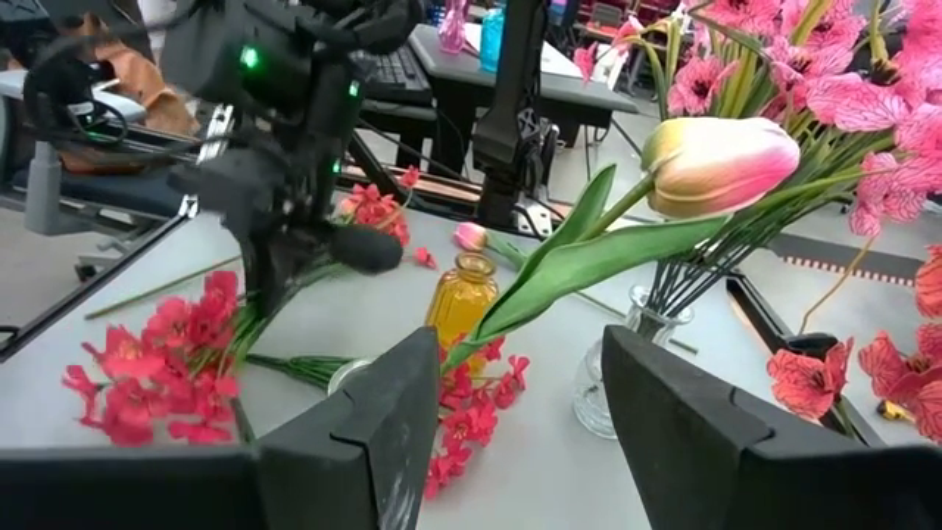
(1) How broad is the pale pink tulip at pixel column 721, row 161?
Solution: Best guess: 3 cm.
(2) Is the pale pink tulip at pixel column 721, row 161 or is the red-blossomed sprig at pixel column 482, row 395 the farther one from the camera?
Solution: The red-blossomed sprig is the more distant one.
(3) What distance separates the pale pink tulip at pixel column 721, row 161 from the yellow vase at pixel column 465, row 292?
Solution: ~27 cm
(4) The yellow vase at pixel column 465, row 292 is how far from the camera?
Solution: It's about 40 cm away.
